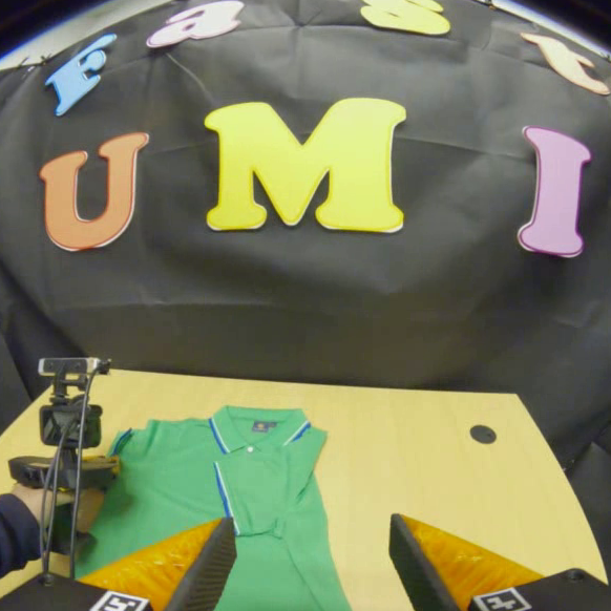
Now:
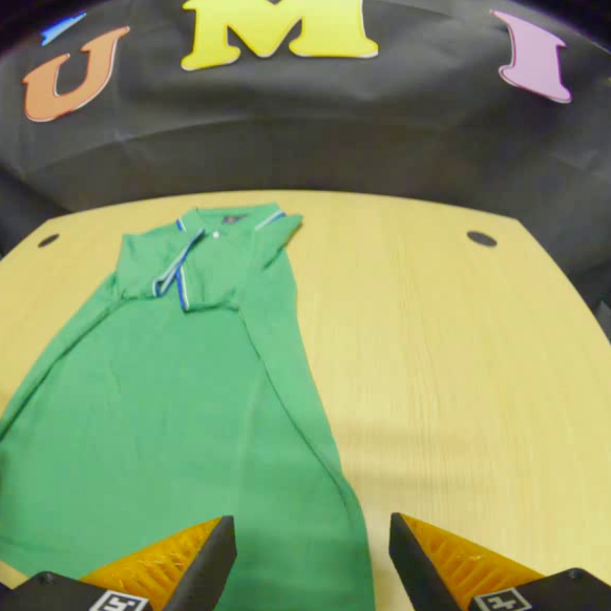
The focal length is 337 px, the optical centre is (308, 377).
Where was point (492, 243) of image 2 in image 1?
[492, 437]
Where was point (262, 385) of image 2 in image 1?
[307, 608]
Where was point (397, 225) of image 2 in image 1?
[408, 425]
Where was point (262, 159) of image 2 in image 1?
[286, 348]
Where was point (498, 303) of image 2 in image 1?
[491, 509]
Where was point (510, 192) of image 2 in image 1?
[511, 365]
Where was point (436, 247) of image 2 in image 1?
[442, 451]
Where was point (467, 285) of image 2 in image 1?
[467, 494]
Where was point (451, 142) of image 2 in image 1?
[461, 329]
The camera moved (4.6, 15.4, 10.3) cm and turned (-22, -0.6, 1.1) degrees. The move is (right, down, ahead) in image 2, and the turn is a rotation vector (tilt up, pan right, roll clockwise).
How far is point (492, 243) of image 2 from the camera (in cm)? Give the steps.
Same point in image 1: (492, 437)
Lens distortion: too large to triangulate
Depth ≈ 48.4 cm
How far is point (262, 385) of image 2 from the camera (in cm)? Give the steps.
Same point in image 1: (307, 608)
Lens distortion: too large to triangulate
Depth ≈ 28.2 cm
